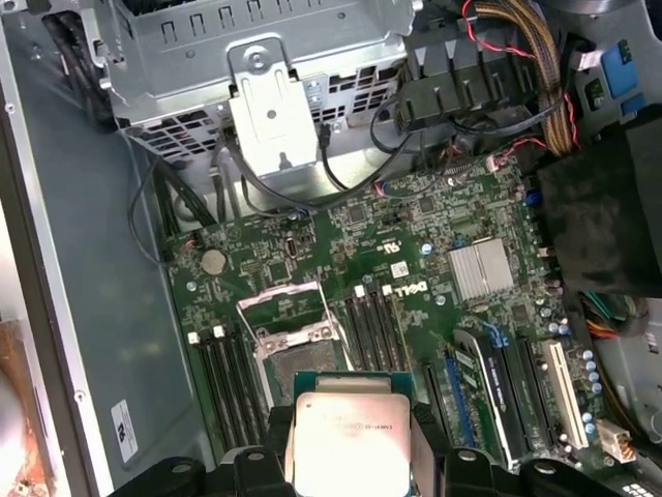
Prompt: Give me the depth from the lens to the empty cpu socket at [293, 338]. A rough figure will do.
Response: Approximately 33 centimetres.

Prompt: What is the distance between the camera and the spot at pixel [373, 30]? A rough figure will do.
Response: Approximately 26 centimetres.

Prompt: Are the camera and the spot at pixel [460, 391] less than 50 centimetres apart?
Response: Yes.

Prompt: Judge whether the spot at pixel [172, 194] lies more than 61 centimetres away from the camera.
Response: No.

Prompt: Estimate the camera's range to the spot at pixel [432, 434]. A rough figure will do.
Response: Approximately 13 centimetres.

